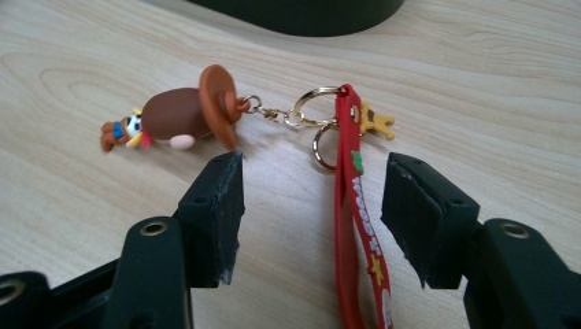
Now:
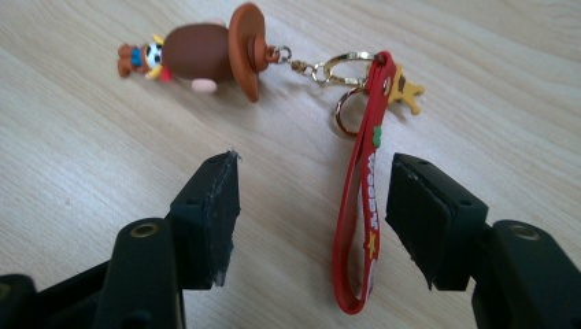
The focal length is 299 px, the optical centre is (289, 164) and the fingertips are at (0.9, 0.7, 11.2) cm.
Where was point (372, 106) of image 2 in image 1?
[345, 132]
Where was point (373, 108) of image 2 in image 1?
[346, 134]
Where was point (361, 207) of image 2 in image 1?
[357, 234]
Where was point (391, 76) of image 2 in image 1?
[357, 105]
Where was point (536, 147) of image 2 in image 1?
[519, 153]
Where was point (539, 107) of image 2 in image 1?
[507, 118]
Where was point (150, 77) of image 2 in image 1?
[130, 144]
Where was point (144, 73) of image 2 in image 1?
[125, 142]
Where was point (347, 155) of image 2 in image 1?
[334, 190]
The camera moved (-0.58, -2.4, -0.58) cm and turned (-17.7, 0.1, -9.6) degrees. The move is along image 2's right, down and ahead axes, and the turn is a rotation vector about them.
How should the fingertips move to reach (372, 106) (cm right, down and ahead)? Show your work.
Same point in image 1: (345, 132)
Lens distortion: small
Corrected for the turn = (345, 132) rotated by (17.7, -0.1, 9.6) degrees = (362, 44)
Disparity in y = 44 - 106 = -62 px
Pixels from centre = 44 - 164 = -120 px
Depth = (focal length * move down - pixels from centre * move ahead) / disparity = (299 * (-2.4) - (-120) * (-0.58)) / (-62) = (-717.6 - 69.6) / (-62) = -787.2 / (-62) = 12.7 cm
Right of the camera = (x - centre x) * depth / focal length = (372 - 289) * 12.7 / 299 = 3.5 cm
Down from the camera = (y - centre y) * depth / focal length = (106 - 164) * 12.7 / 299 = -2.5 cm
Offset = (right, down, depth) - fingertips = (3.5, -2.5, 12.7) - (0.9, 0.7, 11.2) = (2.6, -3.2, 1.5) cm
Is that point where the fingertips would close? no
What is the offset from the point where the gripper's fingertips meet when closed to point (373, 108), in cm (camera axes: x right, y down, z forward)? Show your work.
Same point in image 1: (346, 134)
Lens distortion: small
Corrected for the turn = (346, 134) rotated by (17.7, -0.1, 9.6) degrees = (363, 46)
Disparity in y = 46 - 108 = -62 px
Pixels from centre = 46 - 164 = -118 px
Depth = (focal length * move down - pixels from centre * move ahead) / disparity = (299 * (-2.4) - (-118) * (-0.58)) / (-62) = (-717.6 - 68.44) / (-62) = -786.04 / (-62) = 12.7 cm
Right of the camera = (x - centre x) * depth / focal length = (373 - 289) * 12.7 / 299 = 3.6 cm
Down from the camera = (y - centre y) * depth / focal length = (108 - 164) * 12.7 / 299 = -2.4 cm
Offset = (right, down, depth) - fingertips = (3.6, -2.4, 12.7) - (0.9, 0.7, 11.2) = (2.7, -3.1, 1.5) cm
Is that point where the fingertips would close? no
